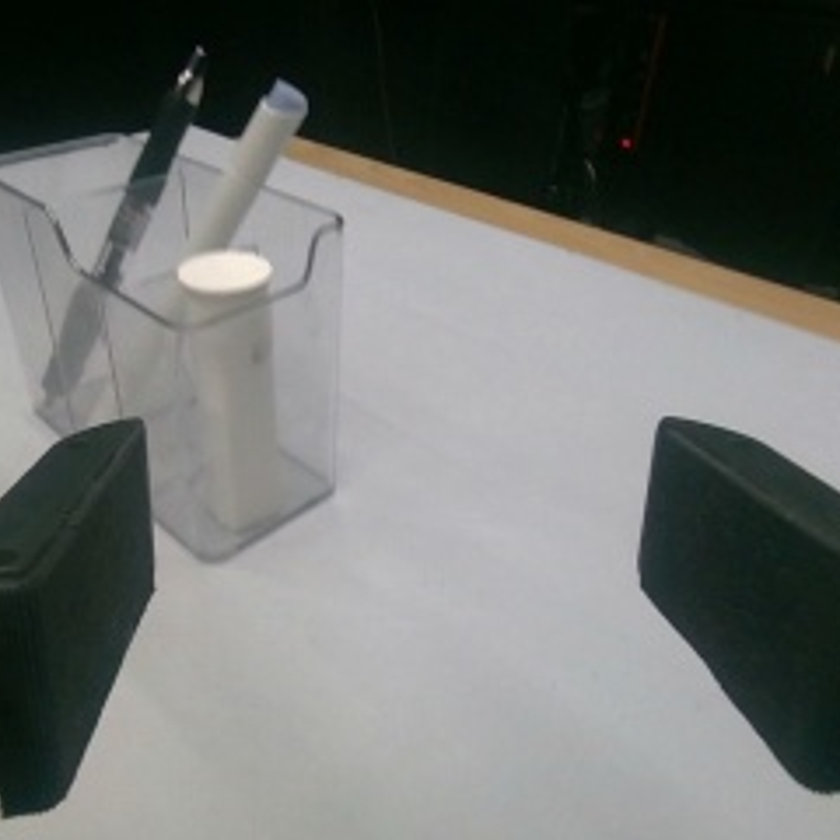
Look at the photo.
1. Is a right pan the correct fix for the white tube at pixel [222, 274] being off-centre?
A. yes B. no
B.
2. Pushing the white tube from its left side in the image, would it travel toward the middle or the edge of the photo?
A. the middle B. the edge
A.
